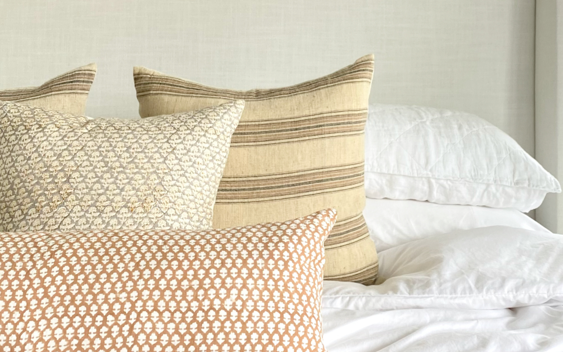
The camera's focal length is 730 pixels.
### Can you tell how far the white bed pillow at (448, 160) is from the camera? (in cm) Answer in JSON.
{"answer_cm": 170}

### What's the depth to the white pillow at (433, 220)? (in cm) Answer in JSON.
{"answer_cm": 171}

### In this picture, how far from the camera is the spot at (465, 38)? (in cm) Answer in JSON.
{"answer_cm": 197}

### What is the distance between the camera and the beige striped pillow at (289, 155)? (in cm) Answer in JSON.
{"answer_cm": 142}

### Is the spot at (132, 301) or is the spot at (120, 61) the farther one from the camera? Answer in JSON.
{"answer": "spot at (120, 61)"}

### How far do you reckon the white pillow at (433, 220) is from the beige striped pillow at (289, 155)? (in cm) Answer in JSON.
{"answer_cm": 47}

